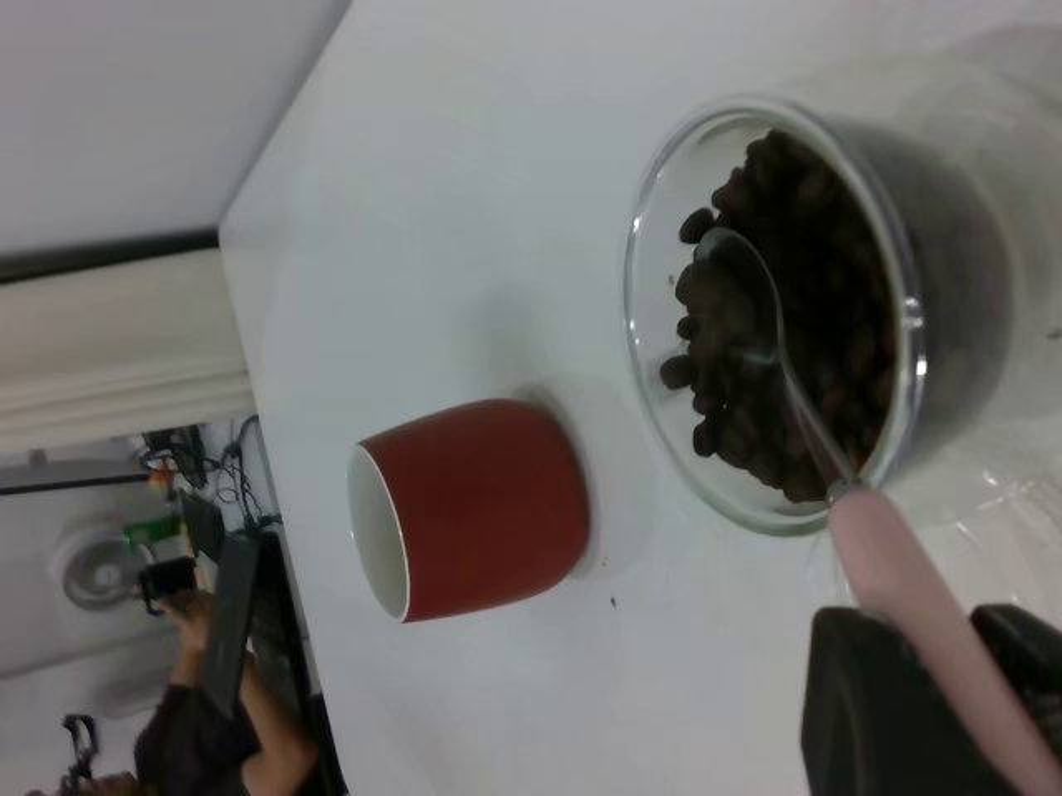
width across the red cup @ 470,509 - 11 cm
the red cup @ 470,509 depth - 41 cm
range to the spoon @ 1019,753 - 11 cm
